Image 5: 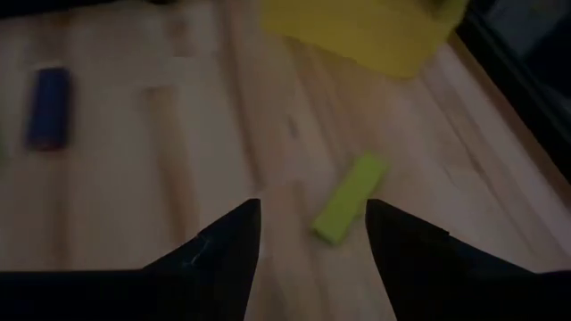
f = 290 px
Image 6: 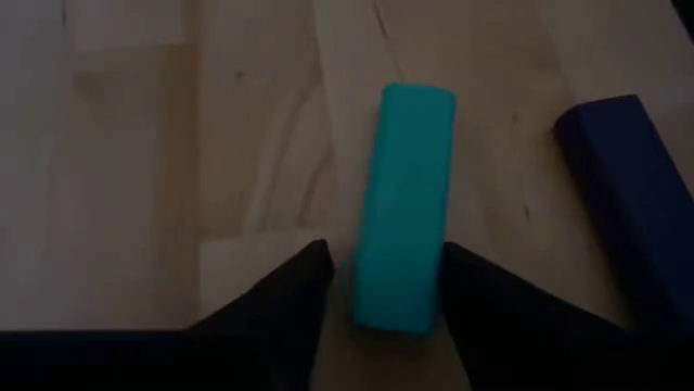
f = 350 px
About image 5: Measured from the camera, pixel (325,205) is 22 centimeters away.
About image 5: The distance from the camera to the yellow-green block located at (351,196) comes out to 21 centimeters.
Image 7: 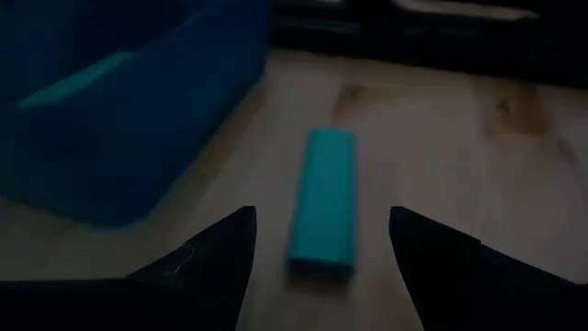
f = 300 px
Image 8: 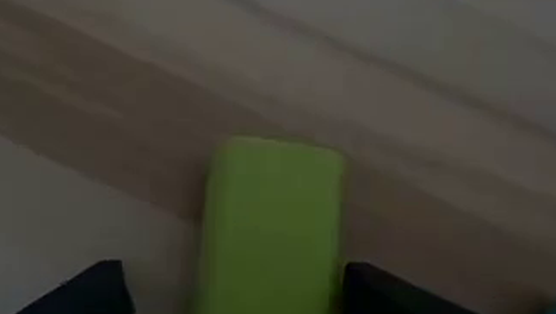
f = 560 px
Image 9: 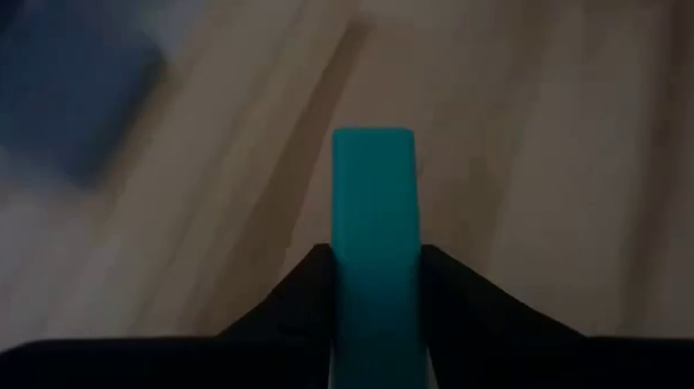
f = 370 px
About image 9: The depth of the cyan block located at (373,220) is 10 centimeters.
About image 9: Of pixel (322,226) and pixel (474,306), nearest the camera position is pixel (474,306).
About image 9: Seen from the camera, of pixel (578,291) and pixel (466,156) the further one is pixel (466,156).
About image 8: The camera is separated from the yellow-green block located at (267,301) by 9 centimeters.
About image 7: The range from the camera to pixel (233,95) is 19 centimeters.
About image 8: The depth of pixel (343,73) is 11 centimeters.
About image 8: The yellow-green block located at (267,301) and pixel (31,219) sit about 4 centimeters from each other.
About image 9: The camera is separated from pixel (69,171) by 16 centimeters.
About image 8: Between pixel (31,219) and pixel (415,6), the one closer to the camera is pixel (31,219).
